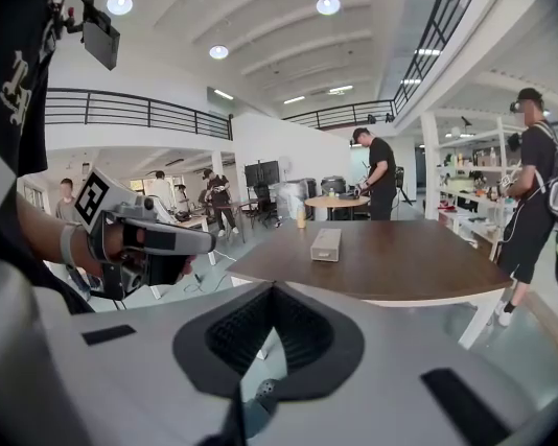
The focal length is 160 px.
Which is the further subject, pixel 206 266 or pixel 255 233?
pixel 255 233

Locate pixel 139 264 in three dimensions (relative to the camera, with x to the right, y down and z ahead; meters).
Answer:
(-0.182, 0.060, 0.165)

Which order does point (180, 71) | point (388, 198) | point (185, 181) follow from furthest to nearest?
point (185, 181)
point (180, 71)
point (388, 198)

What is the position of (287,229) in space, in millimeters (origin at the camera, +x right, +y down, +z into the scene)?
(67, 47, 1179)

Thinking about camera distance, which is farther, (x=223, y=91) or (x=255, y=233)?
(x=223, y=91)

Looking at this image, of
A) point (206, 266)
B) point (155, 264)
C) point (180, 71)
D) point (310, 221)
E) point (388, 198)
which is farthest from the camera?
point (180, 71)

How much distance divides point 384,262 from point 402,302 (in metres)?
0.22

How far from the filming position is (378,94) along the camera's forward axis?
18.541 ft

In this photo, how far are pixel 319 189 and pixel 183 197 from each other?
4933 millimetres

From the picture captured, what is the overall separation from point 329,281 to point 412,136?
7.30 m

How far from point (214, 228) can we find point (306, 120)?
18.165 feet

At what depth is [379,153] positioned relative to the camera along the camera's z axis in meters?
1.58

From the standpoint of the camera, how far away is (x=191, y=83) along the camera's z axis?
358.7 cm

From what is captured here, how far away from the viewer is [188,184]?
755.5 cm

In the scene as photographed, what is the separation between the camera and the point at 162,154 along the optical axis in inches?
162.77

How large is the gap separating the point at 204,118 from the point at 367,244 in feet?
18.25

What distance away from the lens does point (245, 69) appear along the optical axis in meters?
5.00

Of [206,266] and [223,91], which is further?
[223,91]

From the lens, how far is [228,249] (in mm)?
2863

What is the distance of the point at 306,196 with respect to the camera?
3423 millimetres

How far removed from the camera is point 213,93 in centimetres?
532.1

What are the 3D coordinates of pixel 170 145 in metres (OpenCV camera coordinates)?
(-2.891, -2.015, 3.381)

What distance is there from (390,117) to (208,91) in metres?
7.54
